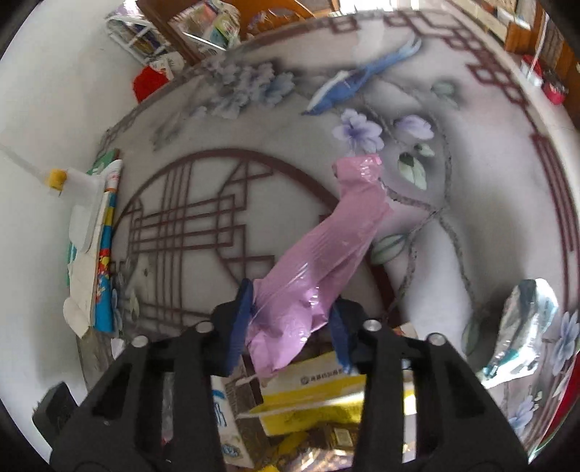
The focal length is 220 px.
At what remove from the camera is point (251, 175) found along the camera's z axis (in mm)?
199

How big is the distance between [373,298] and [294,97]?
0.20 metres

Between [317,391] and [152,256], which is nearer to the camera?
[317,391]

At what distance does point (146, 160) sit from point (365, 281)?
1.104 ft

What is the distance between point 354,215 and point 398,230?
74 millimetres

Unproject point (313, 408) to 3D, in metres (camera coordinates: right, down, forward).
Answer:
(0.013, 0.096, 0.089)

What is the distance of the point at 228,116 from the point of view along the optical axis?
0.23m

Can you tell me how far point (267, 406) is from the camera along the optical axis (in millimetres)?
110

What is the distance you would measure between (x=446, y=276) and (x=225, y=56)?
0.43 meters

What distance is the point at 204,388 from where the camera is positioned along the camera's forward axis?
47mm

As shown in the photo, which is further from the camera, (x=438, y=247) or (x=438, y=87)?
(x=438, y=87)

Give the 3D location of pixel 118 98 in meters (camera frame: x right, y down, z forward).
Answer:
(-0.576, -0.436, 0.493)

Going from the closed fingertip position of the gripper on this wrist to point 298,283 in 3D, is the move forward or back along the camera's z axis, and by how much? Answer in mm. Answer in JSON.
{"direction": "back", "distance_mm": 37}

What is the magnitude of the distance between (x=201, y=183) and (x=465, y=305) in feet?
0.86

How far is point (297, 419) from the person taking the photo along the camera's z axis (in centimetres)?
9.1

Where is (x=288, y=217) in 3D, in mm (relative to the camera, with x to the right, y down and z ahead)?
(0, -8, 176)

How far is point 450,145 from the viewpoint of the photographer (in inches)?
5.52

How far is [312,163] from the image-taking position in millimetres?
180

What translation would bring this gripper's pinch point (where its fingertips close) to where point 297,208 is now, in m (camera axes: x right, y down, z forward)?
(0.006, -0.052, 0.046)

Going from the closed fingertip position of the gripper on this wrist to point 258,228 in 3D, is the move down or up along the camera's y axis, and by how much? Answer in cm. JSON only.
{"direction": "up", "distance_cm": 3.6}

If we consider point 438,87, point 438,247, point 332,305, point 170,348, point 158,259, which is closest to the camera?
point 170,348

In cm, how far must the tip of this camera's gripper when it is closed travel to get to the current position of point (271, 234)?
6.0

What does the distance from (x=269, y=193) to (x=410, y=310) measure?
0.14 m

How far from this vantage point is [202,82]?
0.935 feet

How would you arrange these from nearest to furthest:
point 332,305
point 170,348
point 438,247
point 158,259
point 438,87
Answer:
point 170,348, point 332,305, point 438,247, point 438,87, point 158,259

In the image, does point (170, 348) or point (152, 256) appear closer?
point (170, 348)

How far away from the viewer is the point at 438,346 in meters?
0.06
